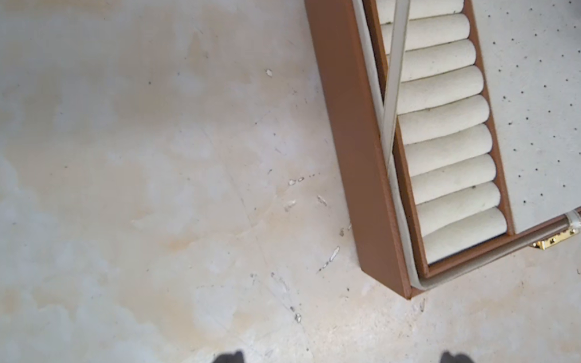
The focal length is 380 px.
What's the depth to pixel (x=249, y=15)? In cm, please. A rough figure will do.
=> Roughly 22 cm from the viewpoint.
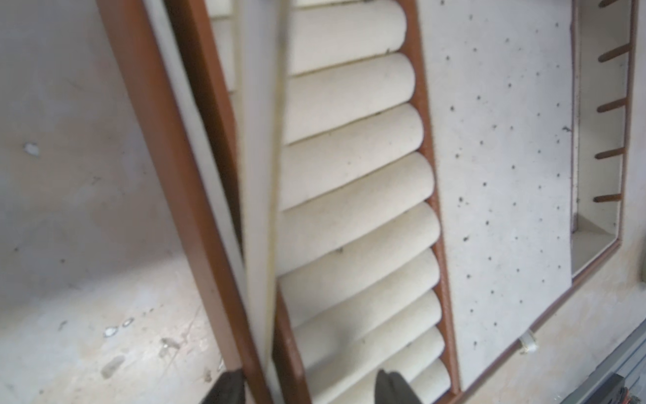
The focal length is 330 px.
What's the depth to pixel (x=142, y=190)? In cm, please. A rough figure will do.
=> Roughly 11 cm from the viewpoint.
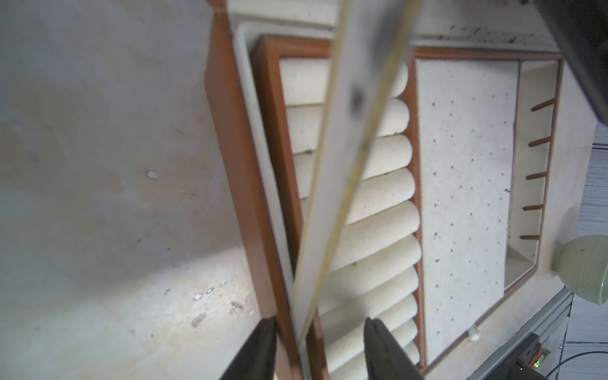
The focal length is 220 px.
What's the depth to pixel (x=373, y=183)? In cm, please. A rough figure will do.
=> Roughly 9 cm from the viewpoint.
